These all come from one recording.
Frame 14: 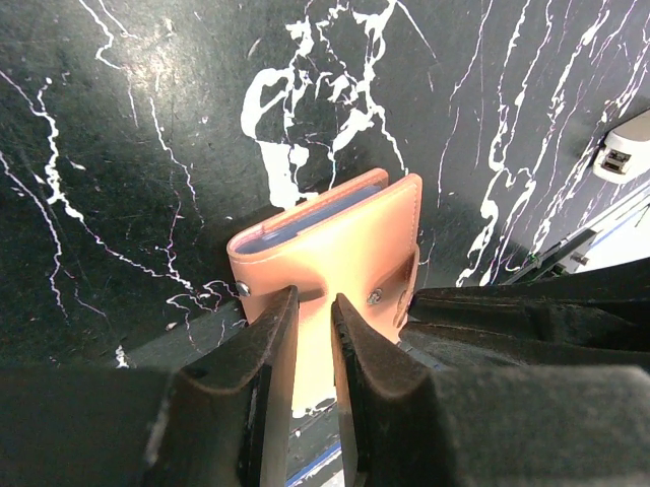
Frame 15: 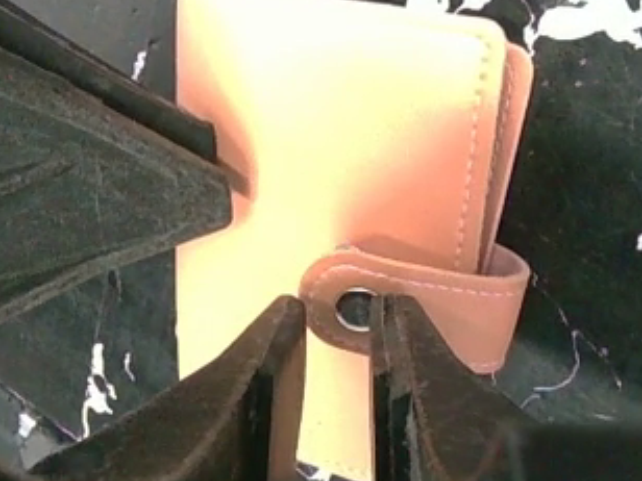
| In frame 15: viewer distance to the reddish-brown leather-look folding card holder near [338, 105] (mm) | 155 |
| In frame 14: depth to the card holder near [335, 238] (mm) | 141 |
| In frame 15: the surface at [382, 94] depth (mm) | 150 |
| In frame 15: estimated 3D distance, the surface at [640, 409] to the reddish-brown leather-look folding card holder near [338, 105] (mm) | 87 |
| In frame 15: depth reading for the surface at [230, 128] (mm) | 171 |
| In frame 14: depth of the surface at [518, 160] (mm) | 237 |
